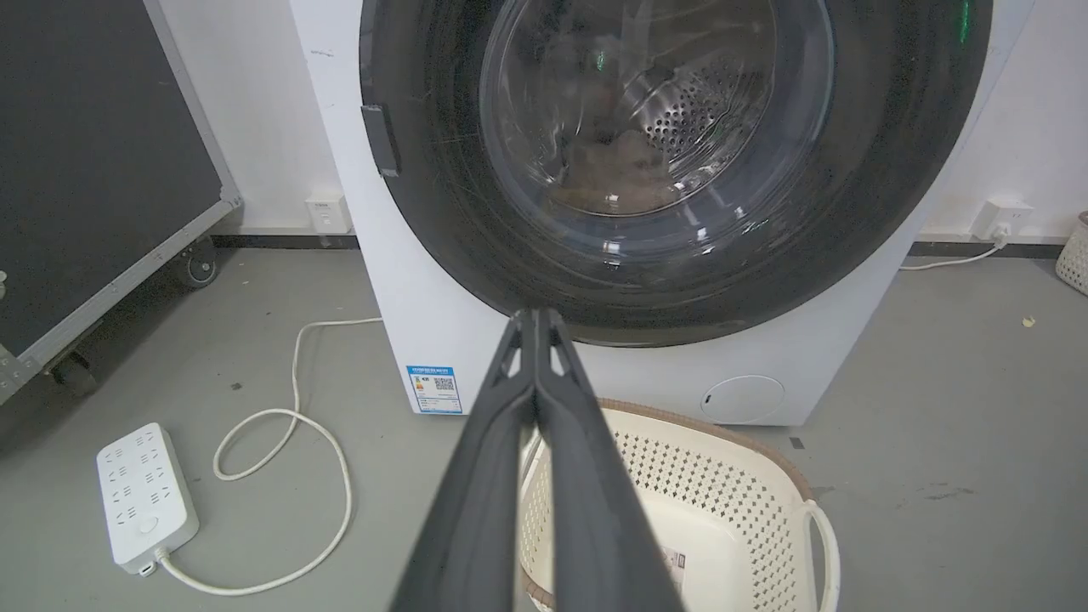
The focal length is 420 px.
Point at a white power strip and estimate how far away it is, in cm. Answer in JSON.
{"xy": [153, 524], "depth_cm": 54.1}
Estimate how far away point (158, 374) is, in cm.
80.7
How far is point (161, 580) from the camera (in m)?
0.51
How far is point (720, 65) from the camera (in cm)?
37.7
